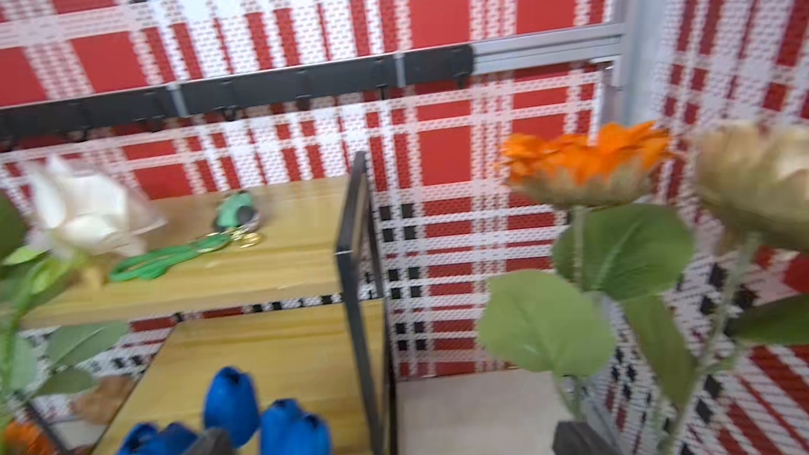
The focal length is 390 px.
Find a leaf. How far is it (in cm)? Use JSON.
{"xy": [544, 328], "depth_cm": 22.3}
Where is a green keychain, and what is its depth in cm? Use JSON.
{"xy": [235, 215], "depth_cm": 34.9}
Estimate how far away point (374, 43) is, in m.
0.430
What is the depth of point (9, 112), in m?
0.409
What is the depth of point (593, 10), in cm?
42.4
